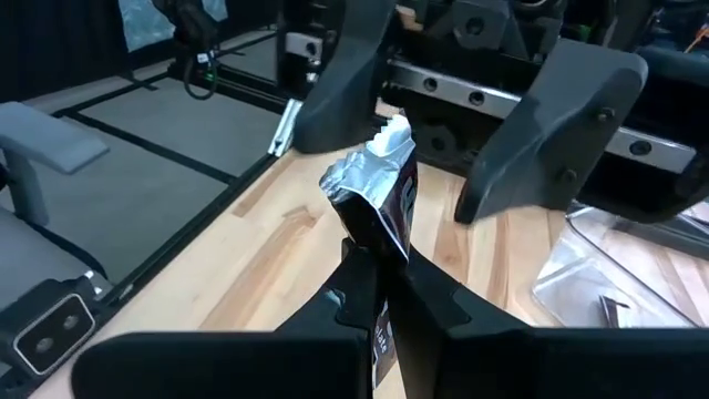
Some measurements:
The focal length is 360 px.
What's the straight distance from pixel <632, 212> over to the dark candy bar located at <377, 200>, in inches? Digits only.
4.7

What's the straight distance from pixel <605, 101> over to pixel <88, 81>, in inches? Digits only.
109.6

What's the straight distance from pixel <158, 17> over to pixel <271, 222>, in inches? Digits only.
104.3

What's the straight distance from pixel <692, 338> over to pixel <682, 160>, in inches? Digits only.
4.9

How far does the camera sit from pixel <88, 81>, in inches? Digits only.
86.8

Seen from the camera, which is farther off, the dark candy bar located at <377, 200> or pixel <271, 222>?
pixel <271, 222>

